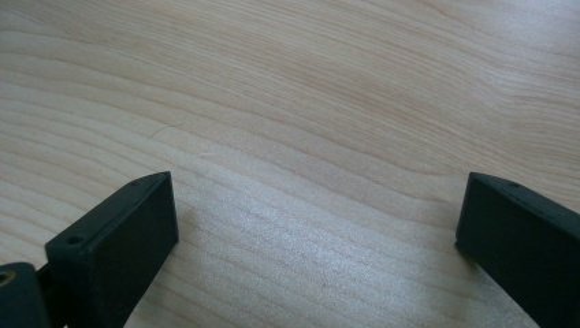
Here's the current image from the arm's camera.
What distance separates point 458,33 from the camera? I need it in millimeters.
145 millimeters from the camera.
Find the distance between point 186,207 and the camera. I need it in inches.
Close to 4.3 inches.
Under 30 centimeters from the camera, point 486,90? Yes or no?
Yes
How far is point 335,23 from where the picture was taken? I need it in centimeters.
Looks like 14.8 centimeters.
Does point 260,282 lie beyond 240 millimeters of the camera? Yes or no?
No
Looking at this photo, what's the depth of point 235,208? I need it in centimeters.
Depth: 10.8 centimeters.
